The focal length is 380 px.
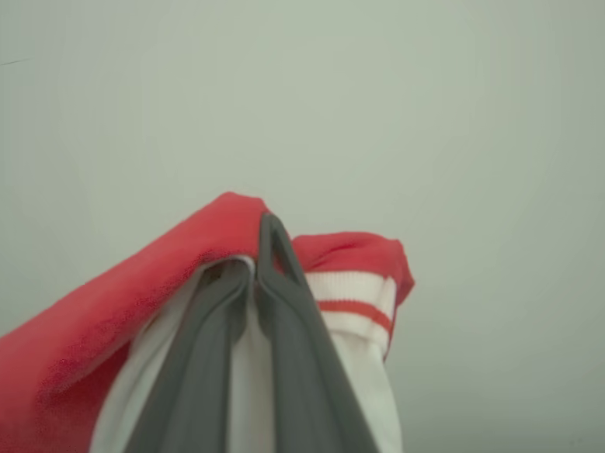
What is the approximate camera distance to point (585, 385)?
0.64 metres

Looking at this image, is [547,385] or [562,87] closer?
[562,87]

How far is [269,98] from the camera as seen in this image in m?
0.61

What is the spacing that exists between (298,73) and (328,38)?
0.06 meters

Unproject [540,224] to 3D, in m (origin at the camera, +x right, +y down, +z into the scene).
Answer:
(0.333, -0.002, 0.604)

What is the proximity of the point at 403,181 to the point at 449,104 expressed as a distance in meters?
0.12

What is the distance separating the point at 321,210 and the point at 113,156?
1.252 feet

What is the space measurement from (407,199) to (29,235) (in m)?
0.65

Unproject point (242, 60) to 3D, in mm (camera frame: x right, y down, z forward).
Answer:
(-94, -259, 600)

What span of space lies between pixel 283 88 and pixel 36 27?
1.488ft

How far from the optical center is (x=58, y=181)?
0.66 metres

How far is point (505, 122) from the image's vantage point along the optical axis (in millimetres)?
584

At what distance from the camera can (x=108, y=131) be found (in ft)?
2.10

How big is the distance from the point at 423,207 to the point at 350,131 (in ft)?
0.52

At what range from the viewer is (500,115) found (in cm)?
58.3

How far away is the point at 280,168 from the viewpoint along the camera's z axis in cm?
62.9

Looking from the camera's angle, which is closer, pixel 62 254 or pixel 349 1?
pixel 349 1

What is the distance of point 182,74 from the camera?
2.003ft

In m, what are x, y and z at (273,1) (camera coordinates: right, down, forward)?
(-0.044, -0.333, 0.581)

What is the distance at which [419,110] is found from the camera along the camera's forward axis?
1.941 ft
